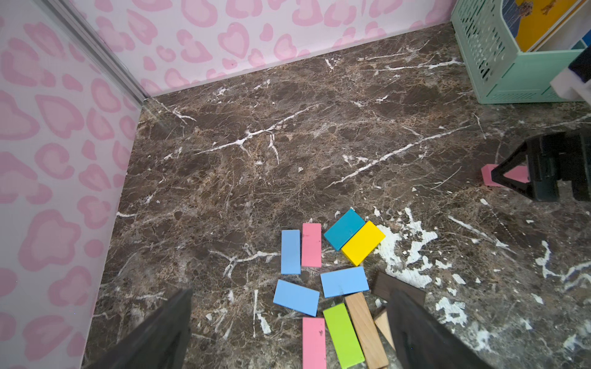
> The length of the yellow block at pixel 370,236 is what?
6 cm
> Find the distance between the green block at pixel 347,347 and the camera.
25 cm
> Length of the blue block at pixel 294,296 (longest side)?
6 cm
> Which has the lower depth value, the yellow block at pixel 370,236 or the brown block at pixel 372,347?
the brown block
